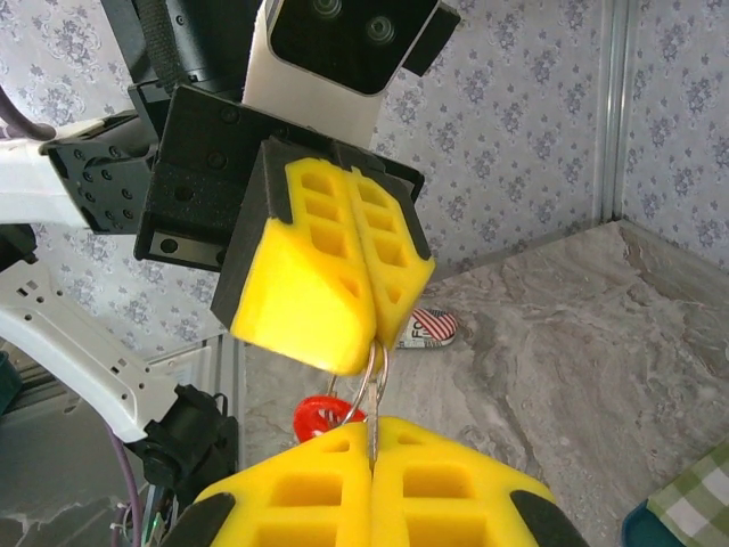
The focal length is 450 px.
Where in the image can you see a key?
[373, 423]

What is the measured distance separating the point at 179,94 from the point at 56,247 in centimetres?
67.8

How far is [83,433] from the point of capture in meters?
0.670

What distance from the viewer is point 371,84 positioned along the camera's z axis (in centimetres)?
15.1

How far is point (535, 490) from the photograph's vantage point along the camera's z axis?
2.49 inches

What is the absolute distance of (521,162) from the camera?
0.780m

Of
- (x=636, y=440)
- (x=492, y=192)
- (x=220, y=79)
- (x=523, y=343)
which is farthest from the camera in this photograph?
(x=492, y=192)

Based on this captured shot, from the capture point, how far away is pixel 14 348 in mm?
805

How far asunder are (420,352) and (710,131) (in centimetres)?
51.2

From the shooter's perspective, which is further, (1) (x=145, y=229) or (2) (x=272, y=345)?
(1) (x=145, y=229)

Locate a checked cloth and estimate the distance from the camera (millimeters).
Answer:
(684,501), 395 millimeters

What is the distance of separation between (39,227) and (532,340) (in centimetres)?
73.2

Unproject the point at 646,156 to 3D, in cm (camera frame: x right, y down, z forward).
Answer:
(47.3, -19.8, 74.3)

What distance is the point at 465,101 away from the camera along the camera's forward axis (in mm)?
704

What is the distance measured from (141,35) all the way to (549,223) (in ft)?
2.632

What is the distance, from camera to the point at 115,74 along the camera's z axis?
0.585 m

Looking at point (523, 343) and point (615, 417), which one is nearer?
point (615, 417)

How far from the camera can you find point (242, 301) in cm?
11.0

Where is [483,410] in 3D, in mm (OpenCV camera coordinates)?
(144, 168, 545)

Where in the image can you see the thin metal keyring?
(374, 372)
